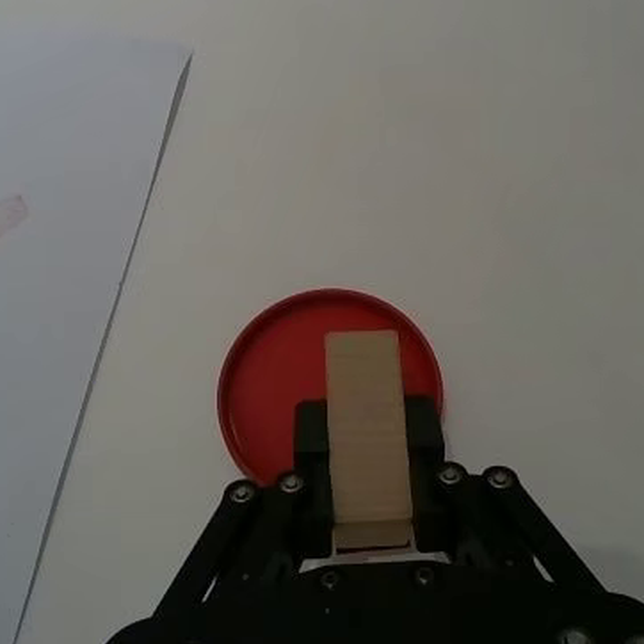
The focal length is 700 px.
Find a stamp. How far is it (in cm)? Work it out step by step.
Location: (363, 390)
Edge pixels: (327, 445), (406, 443)
Apparent size = sqrt((406 - 327)**2 + (445 - 443)**2) = 79 px
True size ~ 1.8 cm
Depth = focal length * true size / apparent size = 700 * 1.8 / 79 = 15.9 cm
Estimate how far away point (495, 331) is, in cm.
22.0
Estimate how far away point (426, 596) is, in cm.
10.7
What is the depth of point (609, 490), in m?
0.200
